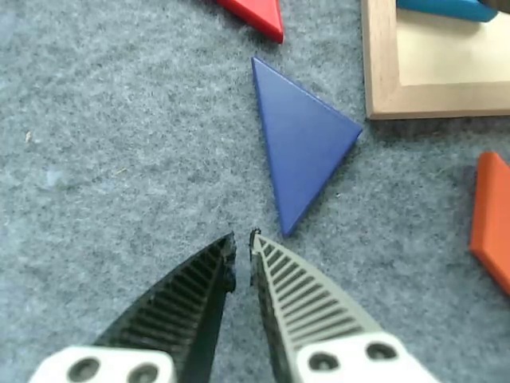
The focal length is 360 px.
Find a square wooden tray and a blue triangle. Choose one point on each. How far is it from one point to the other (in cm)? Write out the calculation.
Square wooden tray: at (433, 65), depth ≈ 13.2 cm
Blue triangle: at (311, 137), depth ≈ 12.6 cm
Gap across the image ≈ 5.3 cm
Depth gap = 13.2 - 12.6 = 0.6 cm
Total distance = √(gap across the image² + depth gap²) = √(5.3² + 0.6²) = 5.3 cm
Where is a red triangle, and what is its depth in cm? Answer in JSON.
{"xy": [260, 13], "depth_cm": 12.9}
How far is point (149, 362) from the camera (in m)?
0.07
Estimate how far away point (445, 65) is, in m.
0.13
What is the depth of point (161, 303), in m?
0.09
